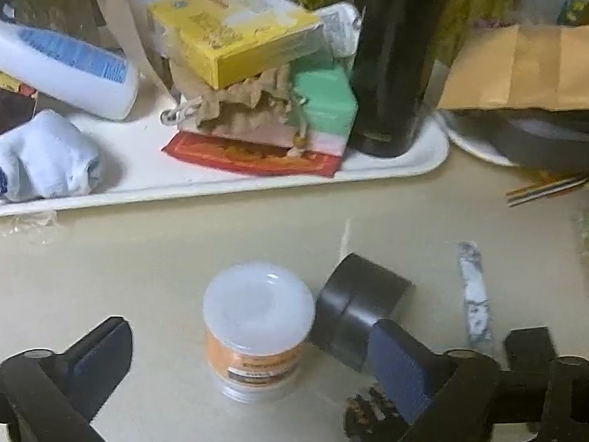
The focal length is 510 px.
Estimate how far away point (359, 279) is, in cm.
25.9
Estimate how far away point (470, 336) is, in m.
0.286
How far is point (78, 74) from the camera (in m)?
0.383
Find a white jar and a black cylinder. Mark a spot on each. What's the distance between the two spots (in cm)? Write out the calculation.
White jar: pixel (258, 331), depth ≈ 22.8 cm
Black cylinder: pixel (361, 311), depth ≈ 25.3 cm
Difference across the image ≈ 5.4 cm
Depth difference = 25.3 - 22.8 = 2.5 cm
Total distance = √(difference across the image² + depth difference²) = √(5.4² + 2.5²) = 6.0 cm
